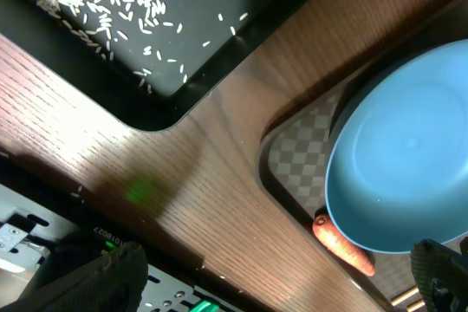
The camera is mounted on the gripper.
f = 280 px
**How close are the fingertips to the black tray at (197, 52), distance-wise? (Unit: cm) Round it. Say it as you would aloud.**
Sixteen centimetres

